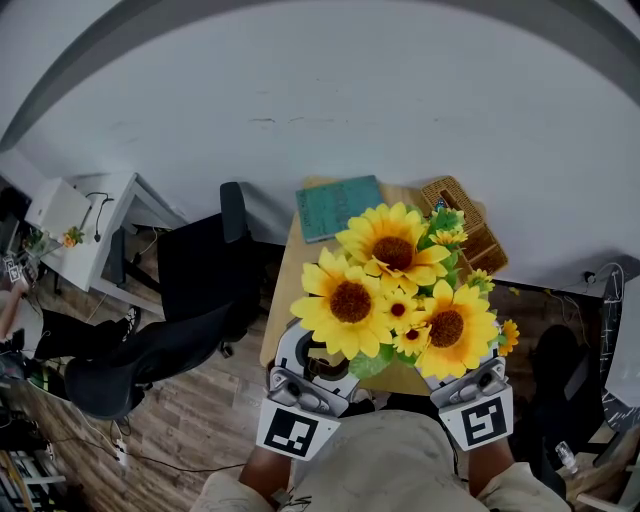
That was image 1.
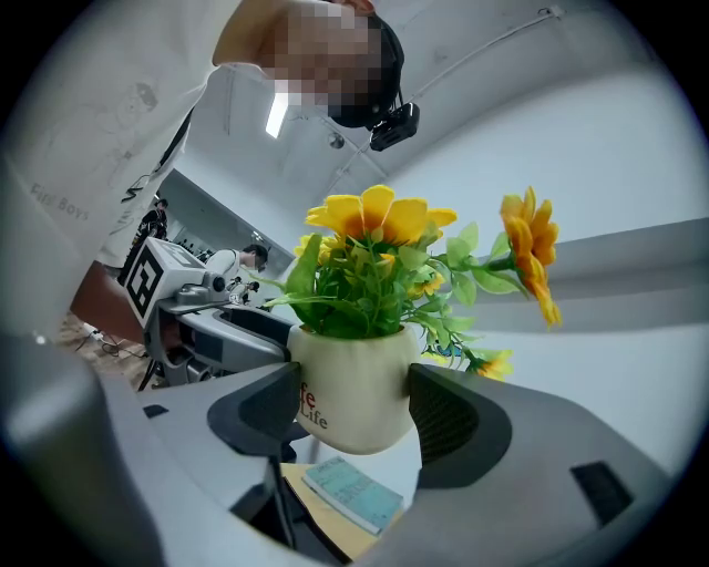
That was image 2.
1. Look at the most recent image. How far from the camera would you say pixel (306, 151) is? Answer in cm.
218 cm
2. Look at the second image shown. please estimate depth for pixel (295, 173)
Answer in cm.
268 cm
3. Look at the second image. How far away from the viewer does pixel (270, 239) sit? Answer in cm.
275 cm
